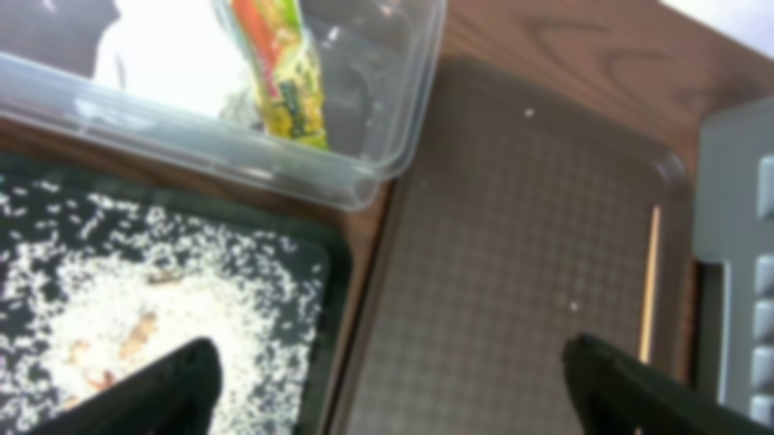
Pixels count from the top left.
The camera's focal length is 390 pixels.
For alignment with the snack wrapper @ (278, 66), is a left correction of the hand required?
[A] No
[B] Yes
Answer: B
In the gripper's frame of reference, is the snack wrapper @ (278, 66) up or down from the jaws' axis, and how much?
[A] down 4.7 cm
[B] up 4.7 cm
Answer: B
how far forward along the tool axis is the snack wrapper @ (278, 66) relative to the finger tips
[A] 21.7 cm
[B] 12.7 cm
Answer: A
